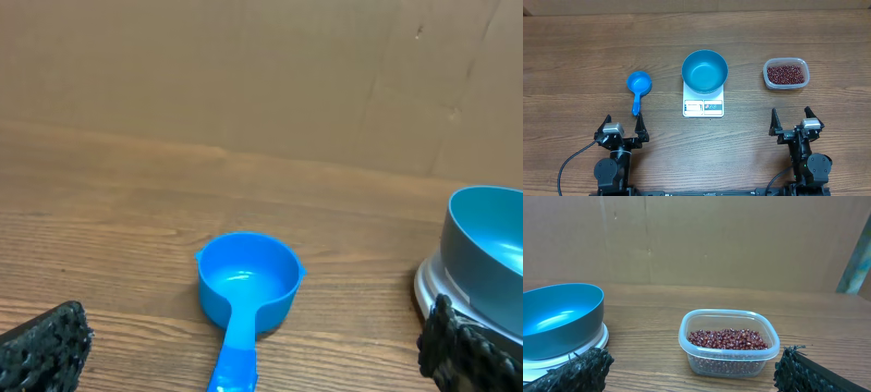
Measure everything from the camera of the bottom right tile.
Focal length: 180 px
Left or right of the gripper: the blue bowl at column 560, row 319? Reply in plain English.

Left, I think.

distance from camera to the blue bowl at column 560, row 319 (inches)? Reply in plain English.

It's roughly 14.0 inches from the lens.

